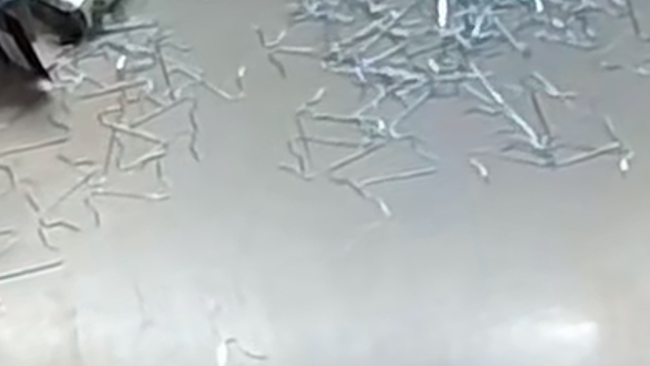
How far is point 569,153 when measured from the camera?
1.672 ft

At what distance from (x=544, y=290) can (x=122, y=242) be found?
0.558ft

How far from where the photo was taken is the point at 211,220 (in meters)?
0.486

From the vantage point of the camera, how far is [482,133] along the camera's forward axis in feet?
1.690

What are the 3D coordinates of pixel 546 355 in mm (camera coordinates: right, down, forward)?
(84, 65, 463)

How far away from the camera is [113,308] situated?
1.524 ft

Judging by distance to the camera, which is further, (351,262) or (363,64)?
(363,64)

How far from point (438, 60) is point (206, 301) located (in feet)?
0.513

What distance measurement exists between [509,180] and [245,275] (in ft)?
0.393

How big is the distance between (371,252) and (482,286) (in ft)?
0.151

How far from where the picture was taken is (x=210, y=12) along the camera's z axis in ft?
1.792

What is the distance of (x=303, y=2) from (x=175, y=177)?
11.0 cm

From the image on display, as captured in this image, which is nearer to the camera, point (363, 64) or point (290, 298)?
point (290, 298)

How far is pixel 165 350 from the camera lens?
1.492ft

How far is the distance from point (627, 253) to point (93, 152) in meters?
0.224

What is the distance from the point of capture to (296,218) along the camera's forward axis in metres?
0.489

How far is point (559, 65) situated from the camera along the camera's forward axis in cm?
53.3

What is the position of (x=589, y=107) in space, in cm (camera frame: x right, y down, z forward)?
(11.4, -3.3, 52.2)

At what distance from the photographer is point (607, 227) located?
491mm

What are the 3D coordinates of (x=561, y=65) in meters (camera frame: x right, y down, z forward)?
(0.105, -0.053, 0.534)
